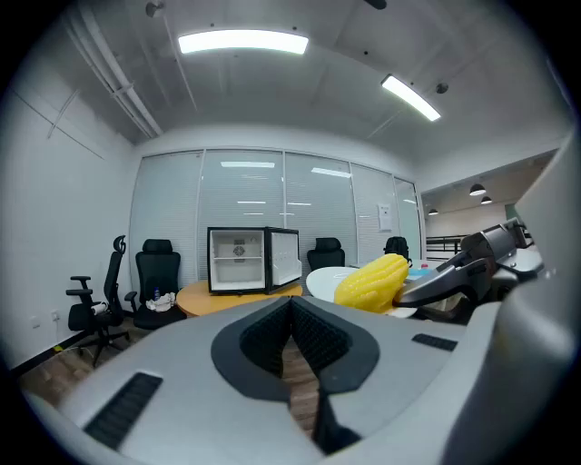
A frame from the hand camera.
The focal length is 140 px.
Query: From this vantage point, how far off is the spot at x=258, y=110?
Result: ~1.65 m.
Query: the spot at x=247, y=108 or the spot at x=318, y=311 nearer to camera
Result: The spot at x=318, y=311.
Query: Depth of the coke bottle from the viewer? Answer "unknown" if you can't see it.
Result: unknown
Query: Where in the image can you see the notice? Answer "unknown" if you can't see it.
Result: x=386, y=217
